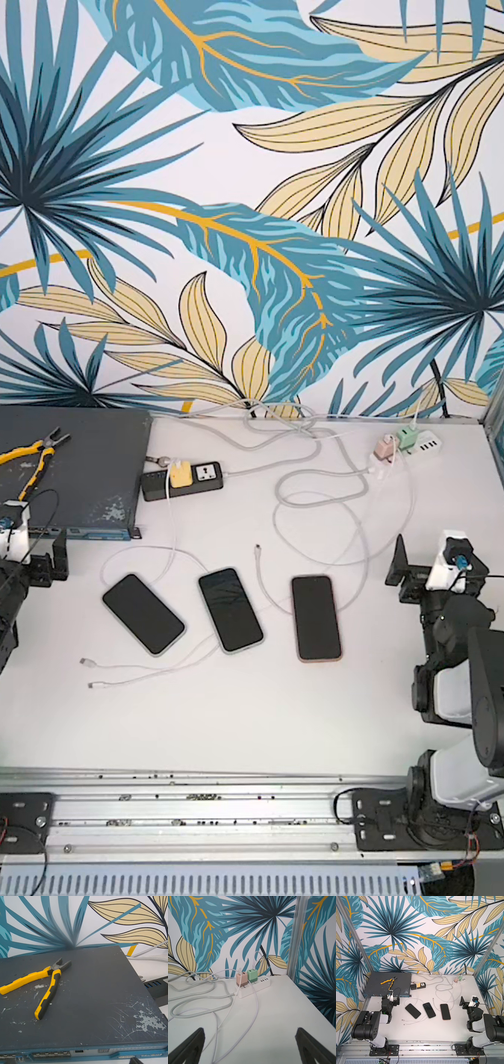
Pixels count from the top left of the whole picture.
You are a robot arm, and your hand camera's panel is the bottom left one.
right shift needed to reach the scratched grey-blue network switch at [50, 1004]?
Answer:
no
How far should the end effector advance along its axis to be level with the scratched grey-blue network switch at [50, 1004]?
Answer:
Approximately 12.7cm.
